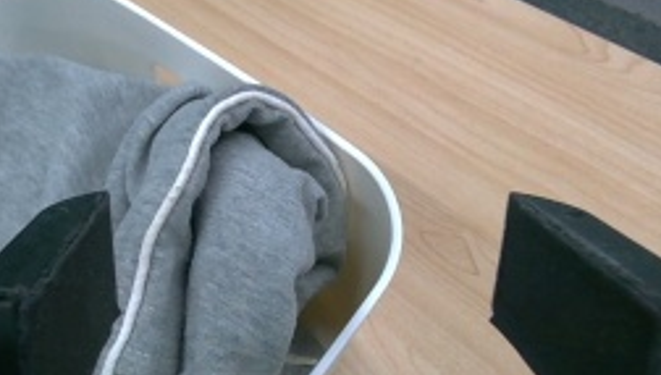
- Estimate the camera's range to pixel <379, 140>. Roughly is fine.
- 31 cm
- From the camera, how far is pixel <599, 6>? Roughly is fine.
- 135 cm
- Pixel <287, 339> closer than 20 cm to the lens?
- Yes
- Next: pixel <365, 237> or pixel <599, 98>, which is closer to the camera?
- Pixel <365, 237>
